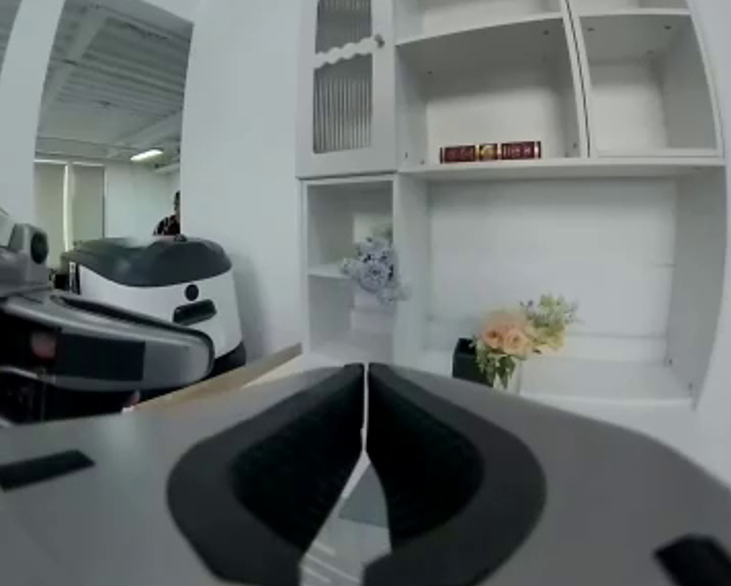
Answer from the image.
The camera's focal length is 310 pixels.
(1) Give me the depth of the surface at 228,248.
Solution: About 1.42 metres
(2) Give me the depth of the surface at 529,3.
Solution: About 0.59 metres
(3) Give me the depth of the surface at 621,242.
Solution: About 0.68 metres
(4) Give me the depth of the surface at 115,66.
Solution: About 1.96 metres
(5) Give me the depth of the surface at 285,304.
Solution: About 1.29 metres
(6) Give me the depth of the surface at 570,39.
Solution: About 0.42 metres
